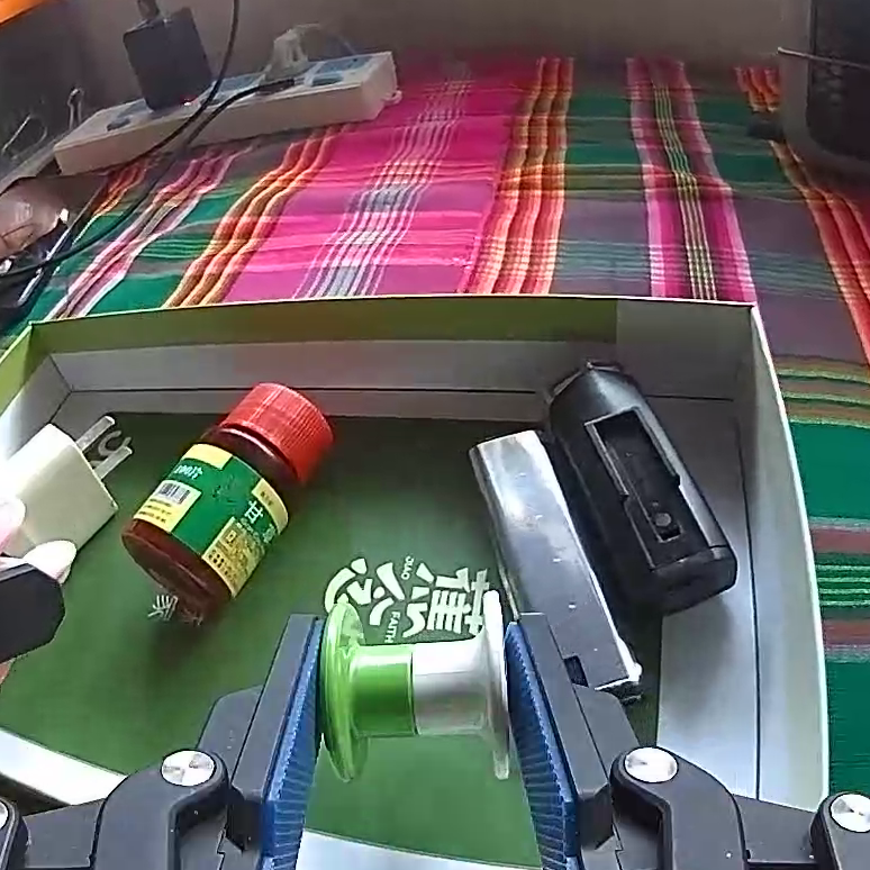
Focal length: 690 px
Taking its longest dimension, the small jar measures about 0.060 m.
The span of the small jar from edge to edge is 0.030 m.
Of the small jar and the box at (416, 380), the one nearer the lens is the small jar.
